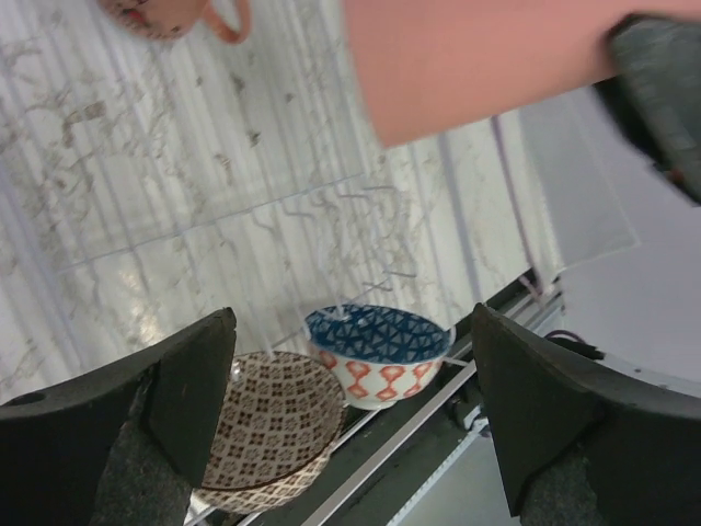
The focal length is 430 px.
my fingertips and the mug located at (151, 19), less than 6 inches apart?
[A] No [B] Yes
[A]

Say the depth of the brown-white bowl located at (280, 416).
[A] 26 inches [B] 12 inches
[B]

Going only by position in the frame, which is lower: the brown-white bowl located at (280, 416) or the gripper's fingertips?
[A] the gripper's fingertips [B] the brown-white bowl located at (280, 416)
[B]

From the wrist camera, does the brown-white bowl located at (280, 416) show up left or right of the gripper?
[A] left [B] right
[A]

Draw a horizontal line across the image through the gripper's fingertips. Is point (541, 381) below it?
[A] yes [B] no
[A]

